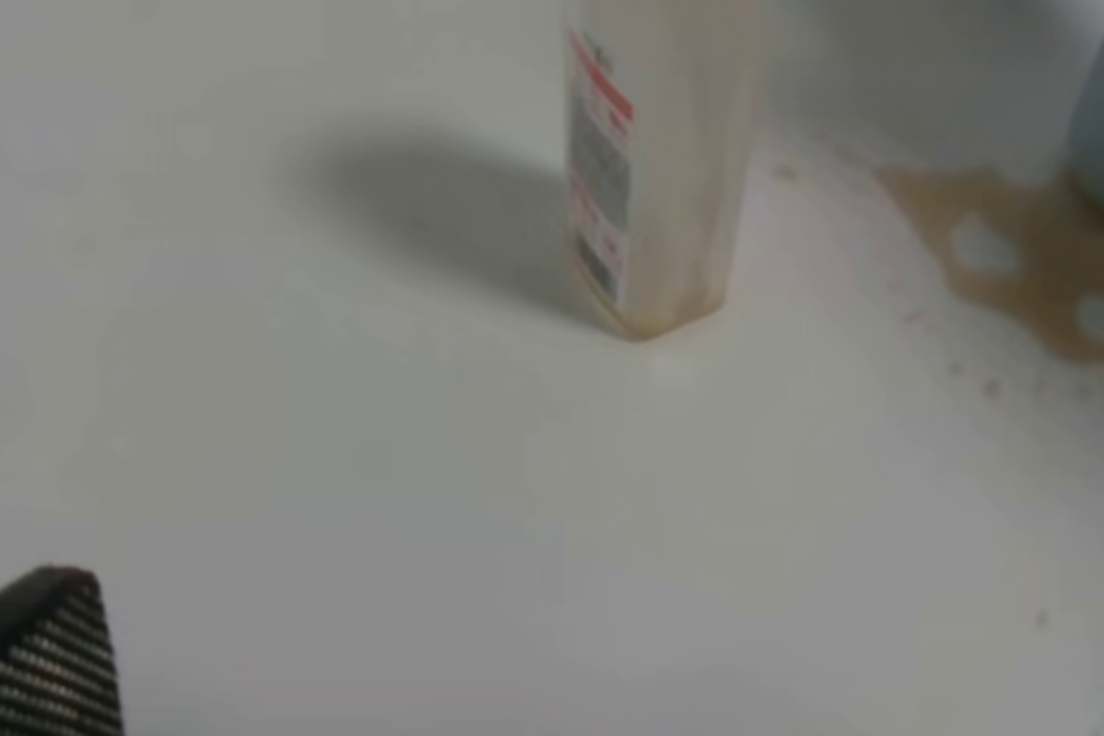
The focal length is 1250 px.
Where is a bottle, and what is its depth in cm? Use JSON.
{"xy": [660, 97], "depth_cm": 31.1}
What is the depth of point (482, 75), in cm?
47.1
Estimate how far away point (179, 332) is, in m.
0.396
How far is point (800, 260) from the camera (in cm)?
40.9
